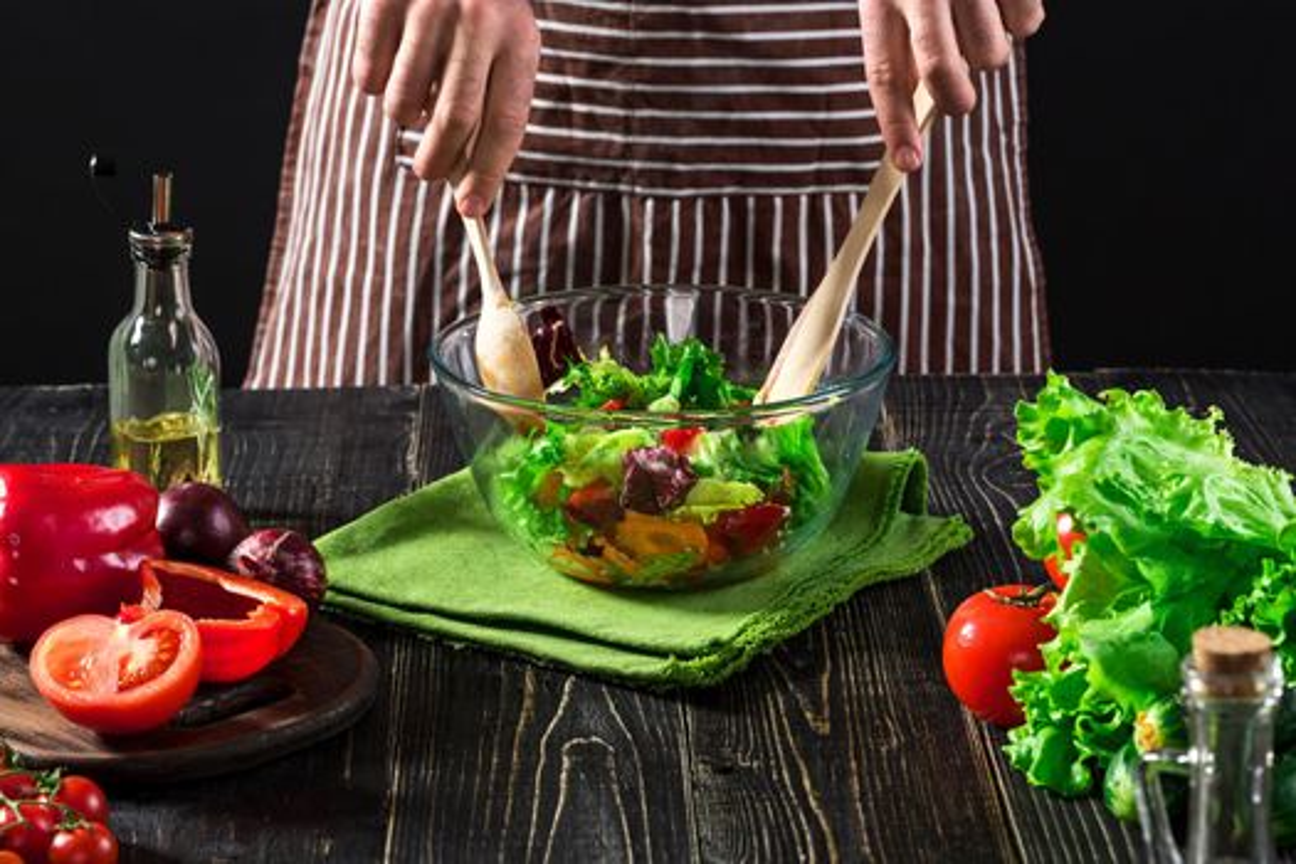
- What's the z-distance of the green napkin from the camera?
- 1.87 m
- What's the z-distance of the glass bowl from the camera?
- 1.88 m
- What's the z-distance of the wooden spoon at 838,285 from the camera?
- 1.97 m
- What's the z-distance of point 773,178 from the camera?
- 2.44 m
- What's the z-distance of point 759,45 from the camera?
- 2.42 m
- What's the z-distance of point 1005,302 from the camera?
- 2.54 m
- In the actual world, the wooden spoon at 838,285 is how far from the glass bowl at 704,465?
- 0.15 m
